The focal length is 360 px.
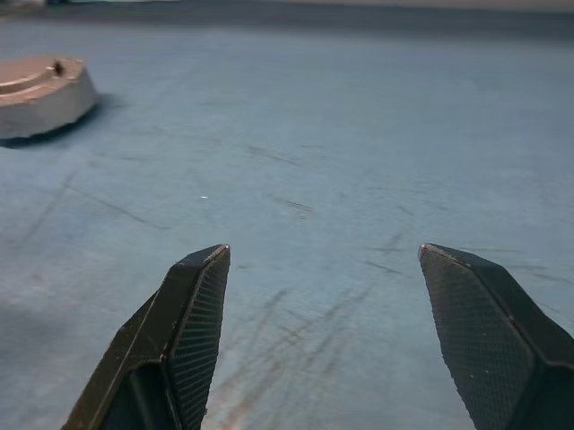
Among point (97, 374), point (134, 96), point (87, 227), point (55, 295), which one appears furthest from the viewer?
point (134, 96)

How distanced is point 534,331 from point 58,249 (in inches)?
8.63

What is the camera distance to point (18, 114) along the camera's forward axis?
0.26m

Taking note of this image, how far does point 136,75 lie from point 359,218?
29.4 cm

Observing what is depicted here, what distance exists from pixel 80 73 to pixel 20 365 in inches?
9.11

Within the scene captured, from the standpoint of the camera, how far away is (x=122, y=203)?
0.22 metres

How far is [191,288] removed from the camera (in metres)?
0.07

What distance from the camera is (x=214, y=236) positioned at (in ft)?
0.66

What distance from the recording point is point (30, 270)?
188 millimetres

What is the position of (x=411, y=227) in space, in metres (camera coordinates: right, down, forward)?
(0.071, 0.007, 0.198)

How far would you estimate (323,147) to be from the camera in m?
0.25

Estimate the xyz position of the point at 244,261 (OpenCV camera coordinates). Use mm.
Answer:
(-21, 24, 187)

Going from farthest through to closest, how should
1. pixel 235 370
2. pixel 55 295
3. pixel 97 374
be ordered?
pixel 55 295 → pixel 235 370 → pixel 97 374

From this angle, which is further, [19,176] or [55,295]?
[19,176]

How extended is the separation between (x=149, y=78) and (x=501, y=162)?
325mm

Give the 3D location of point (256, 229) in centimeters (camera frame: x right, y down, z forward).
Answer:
(-1.5, 0.8, 20.3)

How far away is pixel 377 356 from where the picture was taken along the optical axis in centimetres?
14.9

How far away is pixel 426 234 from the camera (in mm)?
194

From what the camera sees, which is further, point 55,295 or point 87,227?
point 87,227

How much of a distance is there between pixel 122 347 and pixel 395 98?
29.3 cm

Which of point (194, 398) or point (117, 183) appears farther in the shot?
point (117, 183)

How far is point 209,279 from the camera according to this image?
0.277 feet
